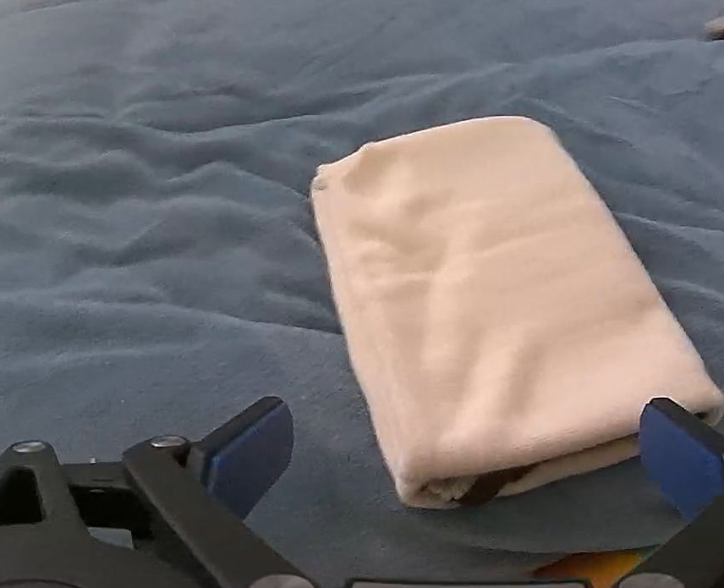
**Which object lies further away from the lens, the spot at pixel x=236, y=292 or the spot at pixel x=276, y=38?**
The spot at pixel x=276, y=38

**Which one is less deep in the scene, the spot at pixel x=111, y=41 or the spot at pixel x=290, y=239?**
The spot at pixel x=290, y=239

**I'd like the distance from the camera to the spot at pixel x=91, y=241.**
13.5 inches

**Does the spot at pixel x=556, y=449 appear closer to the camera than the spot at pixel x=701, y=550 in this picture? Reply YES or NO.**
NO

